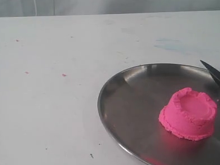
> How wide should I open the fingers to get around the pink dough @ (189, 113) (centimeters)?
6.5
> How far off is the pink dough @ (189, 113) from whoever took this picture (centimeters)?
35.1
